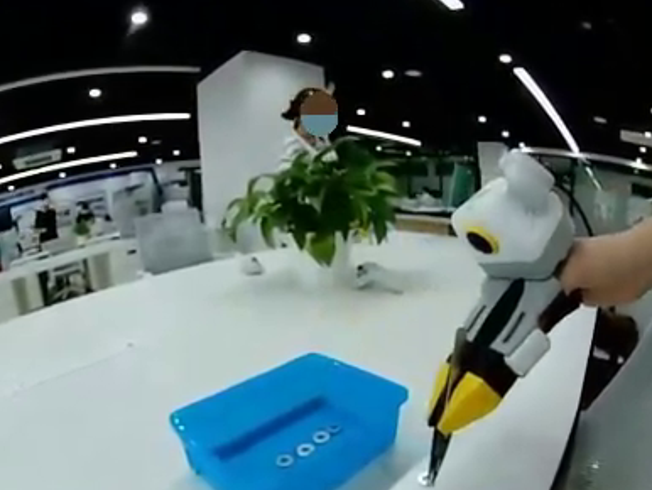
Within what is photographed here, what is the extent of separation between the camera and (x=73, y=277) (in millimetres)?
3658

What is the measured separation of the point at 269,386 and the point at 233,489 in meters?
0.14

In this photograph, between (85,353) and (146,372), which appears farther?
(85,353)

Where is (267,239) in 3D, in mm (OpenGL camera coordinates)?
(-133, 15, -822)

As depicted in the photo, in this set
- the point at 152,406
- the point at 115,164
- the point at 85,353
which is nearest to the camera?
the point at 152,406

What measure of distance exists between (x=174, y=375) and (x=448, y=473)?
1.146 feet

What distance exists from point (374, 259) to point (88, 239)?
397.7 cm

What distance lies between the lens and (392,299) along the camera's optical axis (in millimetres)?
701

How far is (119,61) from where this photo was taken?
279.5 centimetres

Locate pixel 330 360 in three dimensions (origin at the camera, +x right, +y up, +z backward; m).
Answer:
(0.005, -0.113, -0.337)

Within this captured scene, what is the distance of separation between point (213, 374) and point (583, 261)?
1.362 feet

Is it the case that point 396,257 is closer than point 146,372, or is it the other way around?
point 146,372

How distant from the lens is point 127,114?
390.9 centimetres

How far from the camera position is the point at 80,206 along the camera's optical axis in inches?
163.79

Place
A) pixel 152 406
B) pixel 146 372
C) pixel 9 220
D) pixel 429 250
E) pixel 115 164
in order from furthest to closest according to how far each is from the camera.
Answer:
pixel 115 164 > pixel 9 220 > pixel 429 250 > pixel 146 372 > pixel 152 406

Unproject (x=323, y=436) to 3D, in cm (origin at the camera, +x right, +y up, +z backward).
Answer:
(-0.1, -16.9, -28.5)

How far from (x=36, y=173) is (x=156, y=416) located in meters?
5.33

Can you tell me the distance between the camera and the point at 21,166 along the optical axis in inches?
142.21

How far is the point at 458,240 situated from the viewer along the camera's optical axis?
1.61 metres

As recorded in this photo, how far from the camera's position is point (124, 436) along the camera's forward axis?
27.7 cm

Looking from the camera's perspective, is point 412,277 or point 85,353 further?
point 412,277

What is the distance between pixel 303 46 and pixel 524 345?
140.75 inches

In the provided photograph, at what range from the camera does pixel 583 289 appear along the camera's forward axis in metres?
0.22
